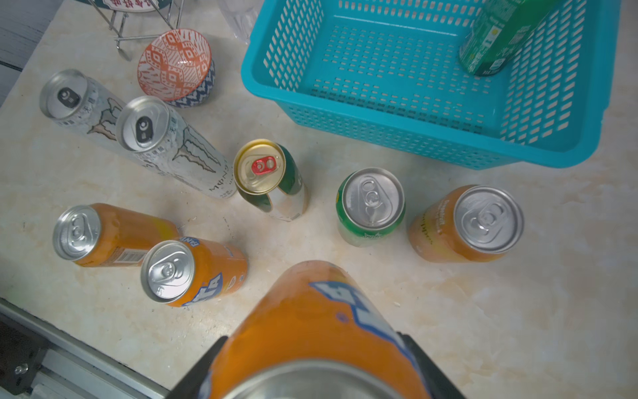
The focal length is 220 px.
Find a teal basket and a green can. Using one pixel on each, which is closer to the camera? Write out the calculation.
Teal basket: pixel (355, 65), depth ~ 34.9 cm
Green can: pixel (371, 197), depth ~ 19.5 cm
Depths: 19.5 < 34.9
Answer: green can
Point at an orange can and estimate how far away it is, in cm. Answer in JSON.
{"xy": [103, 234], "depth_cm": 22.4}
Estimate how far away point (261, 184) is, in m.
0.212
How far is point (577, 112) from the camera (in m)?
0.206
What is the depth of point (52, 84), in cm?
22.8
